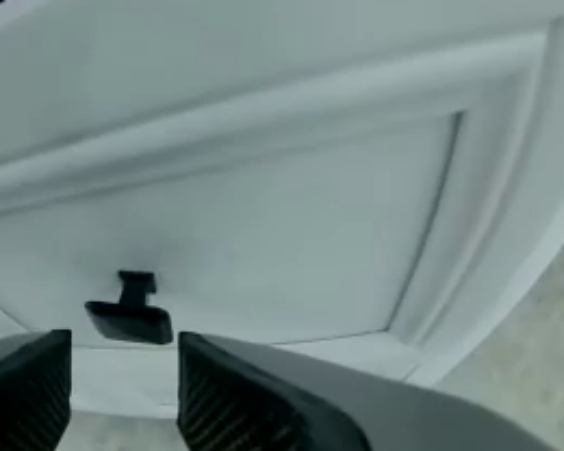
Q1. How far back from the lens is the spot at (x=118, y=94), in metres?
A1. around 0.06 m

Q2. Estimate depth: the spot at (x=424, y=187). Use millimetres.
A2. around 102 mm

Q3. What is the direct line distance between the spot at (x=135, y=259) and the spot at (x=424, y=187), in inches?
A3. around 4 in

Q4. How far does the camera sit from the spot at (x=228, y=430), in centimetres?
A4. around 8 cm

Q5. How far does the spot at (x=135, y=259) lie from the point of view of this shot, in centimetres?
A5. around 11 cm

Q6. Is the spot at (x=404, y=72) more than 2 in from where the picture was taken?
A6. yes

